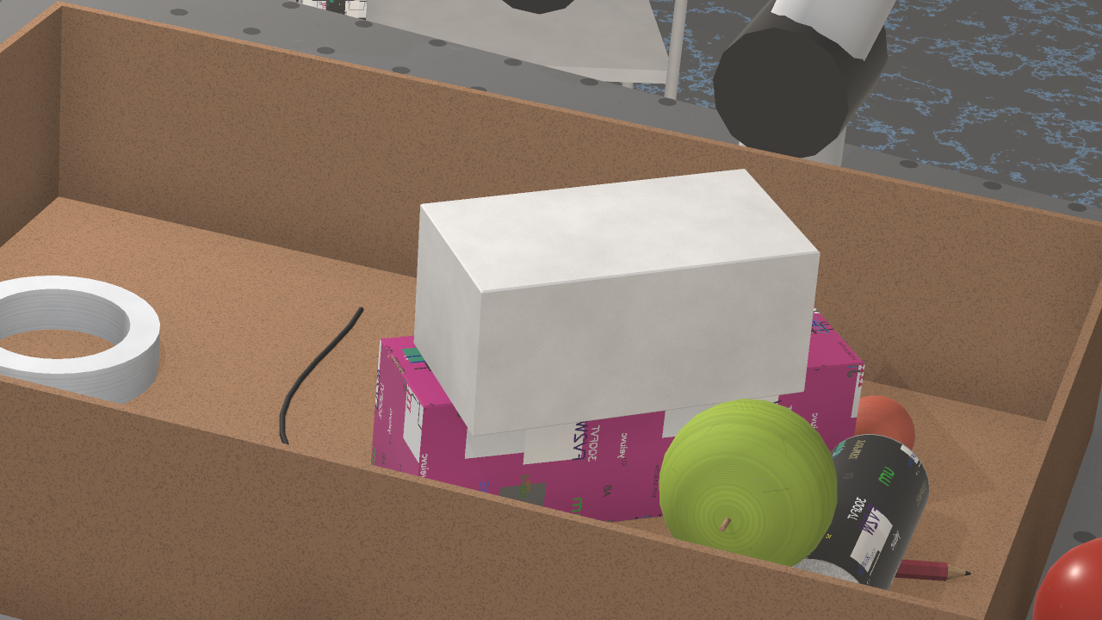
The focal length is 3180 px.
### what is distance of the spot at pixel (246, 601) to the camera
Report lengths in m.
1.39m.

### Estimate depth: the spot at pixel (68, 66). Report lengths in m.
1.77m.

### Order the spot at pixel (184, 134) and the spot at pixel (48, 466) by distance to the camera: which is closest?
The spot at pixel (48, 466).

